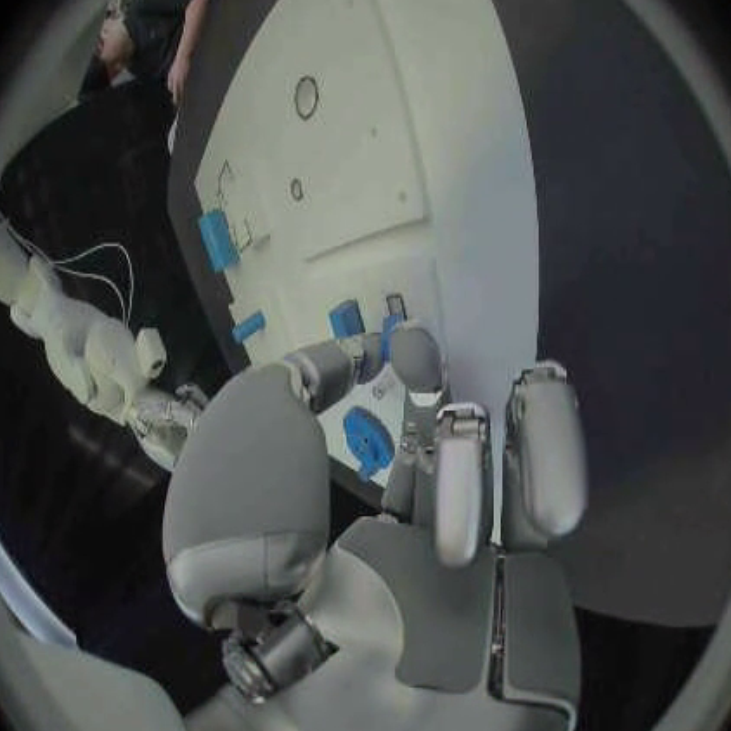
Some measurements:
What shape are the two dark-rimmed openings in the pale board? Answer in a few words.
Round, like circles
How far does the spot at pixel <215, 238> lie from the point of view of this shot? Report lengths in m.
About 0.236 metres from the camera.
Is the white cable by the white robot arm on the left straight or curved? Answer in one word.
Curved
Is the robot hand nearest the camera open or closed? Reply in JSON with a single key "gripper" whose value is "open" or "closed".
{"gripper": "open"}
